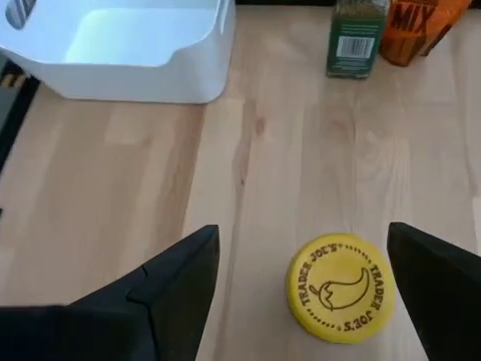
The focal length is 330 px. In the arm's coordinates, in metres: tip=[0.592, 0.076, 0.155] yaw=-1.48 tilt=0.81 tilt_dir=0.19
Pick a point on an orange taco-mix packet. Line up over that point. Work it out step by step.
Orange taco-mix packet: pixel (422, 19)
Spot straight below the gripper: (305, 293)
Offset right in the picture ≈ 0.107 m
Offset up in the picture ≈ 0.211 m
Picture right, in the arm's axes = (cos(yaw), sin(yaw)) = (cos(-1.48), sin(-1.48)) = (0.091, -0.996)
Picture up, in the arm's axes = (-sin(yaw), cos(yaw)) = (0.996, 0.091)
Move = offset right × picture right + offset up × picture up = 0.107 × (0.091, -0.996) + 0.211 × (0.996, 0.091) = (0.220, -0.087) m
New position = tip + move = (0.592, 0.076) + (0.220, -0.087) = (0.812, -0.011) m
Length of the move = √(0.220² + (-0.087)²) = 0.237 m
Lined up before the move (within 0.02 m)? 0.237 ≥ 0.02, so no
